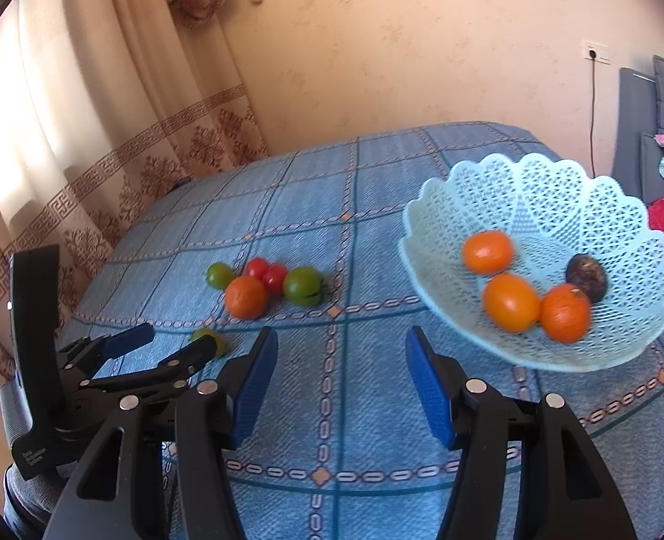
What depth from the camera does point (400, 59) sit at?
788 millimetres

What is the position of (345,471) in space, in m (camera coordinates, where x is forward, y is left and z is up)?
(0.135, -0.007, -0.119)

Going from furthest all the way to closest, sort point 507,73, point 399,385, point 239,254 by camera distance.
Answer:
1. point 507,73
2. point 239,254
3. point 399,385

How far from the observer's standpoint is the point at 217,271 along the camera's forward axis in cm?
27.2

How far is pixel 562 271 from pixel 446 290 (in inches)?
4.30

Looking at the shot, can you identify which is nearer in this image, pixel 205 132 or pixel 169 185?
pixel 169 185

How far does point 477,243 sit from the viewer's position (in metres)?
0.186

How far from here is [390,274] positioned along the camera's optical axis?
23.5cm

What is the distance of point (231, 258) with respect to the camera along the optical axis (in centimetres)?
32.0

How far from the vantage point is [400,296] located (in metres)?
0.215

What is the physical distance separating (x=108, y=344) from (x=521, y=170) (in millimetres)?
397

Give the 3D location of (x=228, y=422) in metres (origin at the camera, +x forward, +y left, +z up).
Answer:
(0.067, 0.030, -0.043)

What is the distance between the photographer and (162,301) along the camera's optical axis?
0.956 ft

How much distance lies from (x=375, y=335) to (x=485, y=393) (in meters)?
0.129

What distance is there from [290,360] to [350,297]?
0.233ft

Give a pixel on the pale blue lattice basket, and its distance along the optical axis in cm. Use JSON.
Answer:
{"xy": [569, 191], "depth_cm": 18.2}

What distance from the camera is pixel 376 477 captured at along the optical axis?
127 millimetres

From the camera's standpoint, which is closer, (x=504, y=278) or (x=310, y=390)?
(x=504, y=278)
